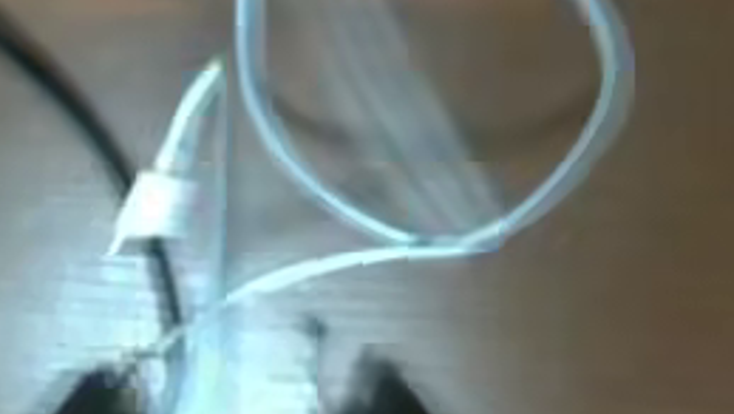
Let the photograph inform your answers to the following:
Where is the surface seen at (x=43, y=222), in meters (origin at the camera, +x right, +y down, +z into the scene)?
(-0.096, 0.005, 0.263)

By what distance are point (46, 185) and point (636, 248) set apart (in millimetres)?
166

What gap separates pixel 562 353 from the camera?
0.899 ft

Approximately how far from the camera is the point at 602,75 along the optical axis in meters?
0.250

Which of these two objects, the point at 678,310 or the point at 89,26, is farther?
the point at 678,310

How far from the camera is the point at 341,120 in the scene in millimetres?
254

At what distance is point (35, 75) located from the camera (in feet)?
0.820

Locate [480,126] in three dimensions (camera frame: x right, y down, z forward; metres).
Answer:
(0.029, -0.022, 0.254)

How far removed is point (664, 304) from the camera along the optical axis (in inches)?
10.60

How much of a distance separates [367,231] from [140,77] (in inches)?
3.02

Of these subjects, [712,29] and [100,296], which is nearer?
[712,29]

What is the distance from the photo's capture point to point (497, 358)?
275 millimetres

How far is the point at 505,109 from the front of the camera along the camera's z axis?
0.830 feet

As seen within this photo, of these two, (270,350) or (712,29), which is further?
(270,350)

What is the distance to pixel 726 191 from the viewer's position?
0.259m

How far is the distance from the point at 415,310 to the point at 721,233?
8.3 centimetres

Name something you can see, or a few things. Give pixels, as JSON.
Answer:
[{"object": "white cable", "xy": [613, 55]}]

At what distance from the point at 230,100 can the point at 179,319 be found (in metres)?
0.068
